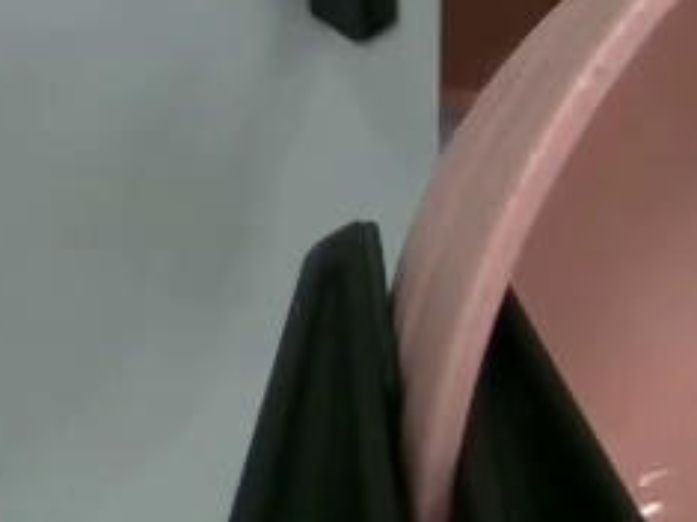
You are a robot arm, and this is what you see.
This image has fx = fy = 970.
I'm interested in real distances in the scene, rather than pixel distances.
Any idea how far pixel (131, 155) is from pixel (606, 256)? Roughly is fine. About 11 centimeters apart.
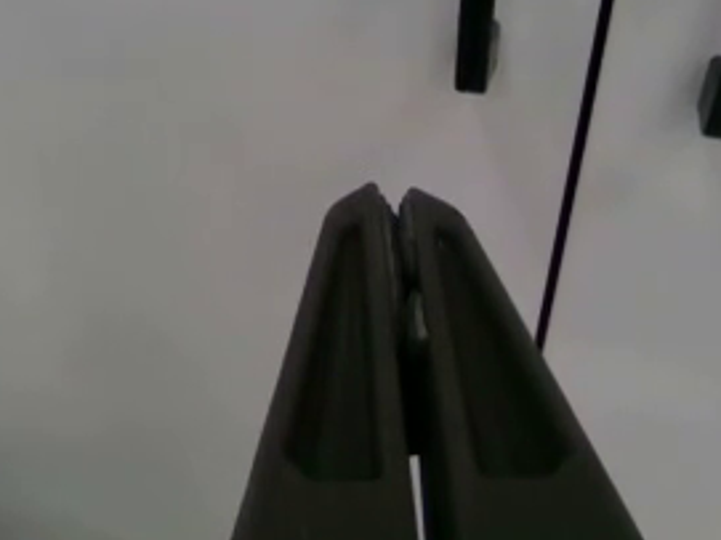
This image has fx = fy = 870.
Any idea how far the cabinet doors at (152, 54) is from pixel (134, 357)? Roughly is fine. About 19 centimeters apart.
